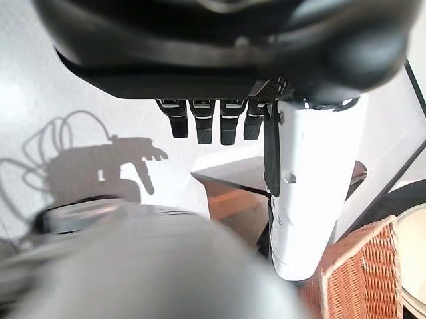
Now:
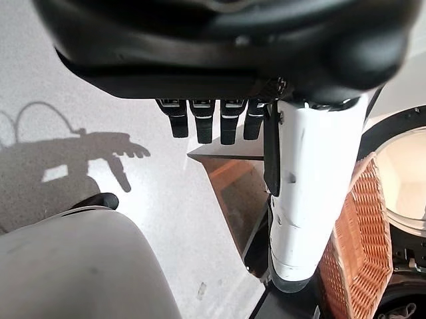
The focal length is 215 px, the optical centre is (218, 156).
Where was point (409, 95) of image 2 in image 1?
out of view
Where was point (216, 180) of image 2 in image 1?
[216, 207]
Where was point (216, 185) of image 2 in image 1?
[215, 212]
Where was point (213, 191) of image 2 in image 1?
[210, 217]
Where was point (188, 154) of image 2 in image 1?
[191, 173]
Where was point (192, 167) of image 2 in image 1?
[192, 186]
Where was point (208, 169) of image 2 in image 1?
[208, 193]
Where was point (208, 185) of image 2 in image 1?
[206, 210]
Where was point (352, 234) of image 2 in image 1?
[355, 309]
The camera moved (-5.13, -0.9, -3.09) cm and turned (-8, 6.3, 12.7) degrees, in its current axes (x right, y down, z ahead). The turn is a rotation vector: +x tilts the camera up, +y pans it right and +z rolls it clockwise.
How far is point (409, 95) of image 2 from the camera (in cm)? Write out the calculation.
Match in image 1: out of view, so can't triangulate
Estimated depth ≈ 113.6 cm
